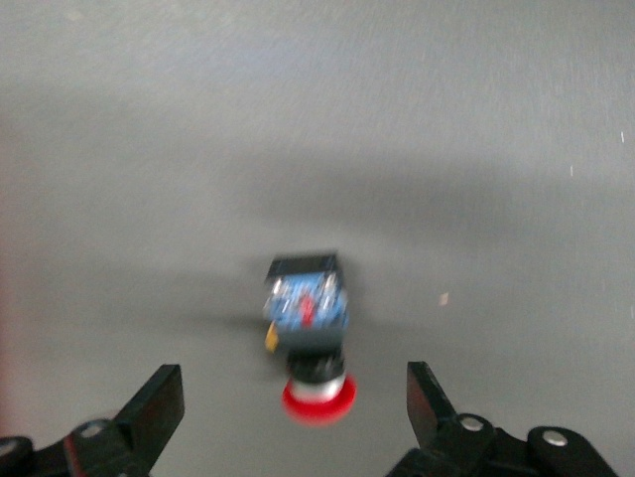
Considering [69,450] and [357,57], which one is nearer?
[69,450]

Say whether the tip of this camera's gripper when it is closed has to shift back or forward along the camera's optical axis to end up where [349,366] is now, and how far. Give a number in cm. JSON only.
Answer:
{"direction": "forward", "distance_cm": 5.3}

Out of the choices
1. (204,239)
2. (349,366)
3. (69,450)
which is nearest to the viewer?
(69,450)

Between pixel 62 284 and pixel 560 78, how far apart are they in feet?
0.856

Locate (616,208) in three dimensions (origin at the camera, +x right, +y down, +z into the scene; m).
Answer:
(0.143, -0.017, 0.184)

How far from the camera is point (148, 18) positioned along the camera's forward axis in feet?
0.522

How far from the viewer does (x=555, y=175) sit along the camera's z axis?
7.05 inches

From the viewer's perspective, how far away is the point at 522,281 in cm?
19.7

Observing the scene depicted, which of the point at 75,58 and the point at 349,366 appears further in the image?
the point at 349,366

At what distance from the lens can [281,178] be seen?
181 mm

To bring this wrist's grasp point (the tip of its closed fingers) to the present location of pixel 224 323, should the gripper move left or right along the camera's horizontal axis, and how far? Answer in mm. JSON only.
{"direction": "left", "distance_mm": 42}

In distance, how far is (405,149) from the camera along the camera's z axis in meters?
0.176

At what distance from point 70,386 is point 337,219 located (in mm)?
187

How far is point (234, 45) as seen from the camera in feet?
0.533

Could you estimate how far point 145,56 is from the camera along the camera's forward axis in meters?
0.164

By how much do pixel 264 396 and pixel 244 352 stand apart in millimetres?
32

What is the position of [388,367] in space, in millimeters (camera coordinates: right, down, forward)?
(38, 70, 217)

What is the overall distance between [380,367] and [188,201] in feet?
0.449

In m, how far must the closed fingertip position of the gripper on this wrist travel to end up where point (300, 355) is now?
0.028

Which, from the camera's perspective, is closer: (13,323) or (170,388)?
(170,388)

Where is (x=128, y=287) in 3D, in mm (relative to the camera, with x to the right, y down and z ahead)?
(-102, 24, 202)

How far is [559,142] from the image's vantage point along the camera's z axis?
6.85 inches

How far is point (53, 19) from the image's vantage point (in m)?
0.160

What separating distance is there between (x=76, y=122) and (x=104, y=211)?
4.2 cm

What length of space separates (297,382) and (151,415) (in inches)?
3.15

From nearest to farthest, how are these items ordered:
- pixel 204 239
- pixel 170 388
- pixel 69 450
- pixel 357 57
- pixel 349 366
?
1. pixel 69 450
2. pixel 170 388
3. pixel 357 57
4. pixel 204 239
5. pixel 349 366

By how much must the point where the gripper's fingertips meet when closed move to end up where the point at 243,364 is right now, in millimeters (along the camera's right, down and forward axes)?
(-33, 7, 54)
